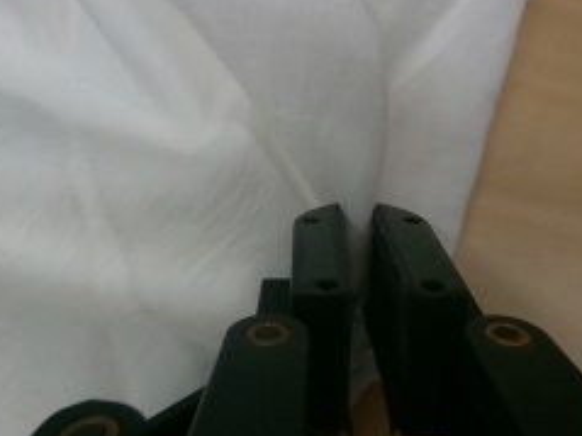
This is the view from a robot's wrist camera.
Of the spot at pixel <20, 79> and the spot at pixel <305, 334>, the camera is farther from the spot at pixel <20, 79>.
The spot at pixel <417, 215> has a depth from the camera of 10.1cm.
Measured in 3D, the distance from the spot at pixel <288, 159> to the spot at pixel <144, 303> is 4.1cm.
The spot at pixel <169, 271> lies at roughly 10.3cm from the camera.
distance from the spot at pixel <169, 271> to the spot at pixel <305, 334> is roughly 4.1cm
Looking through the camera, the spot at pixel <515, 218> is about 11.5cm away.
